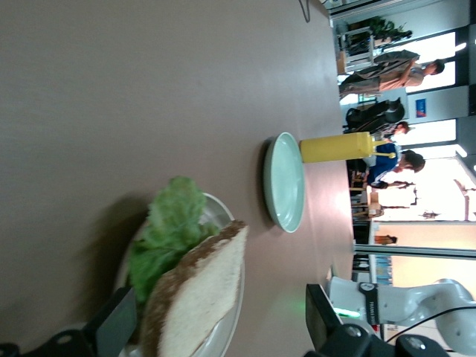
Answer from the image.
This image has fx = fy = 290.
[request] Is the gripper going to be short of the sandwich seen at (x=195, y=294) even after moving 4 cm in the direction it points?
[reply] Yes
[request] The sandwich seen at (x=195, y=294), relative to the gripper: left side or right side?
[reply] Left
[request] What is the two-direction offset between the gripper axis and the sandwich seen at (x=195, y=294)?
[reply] 2.6 cm left, then 3.6 cm down
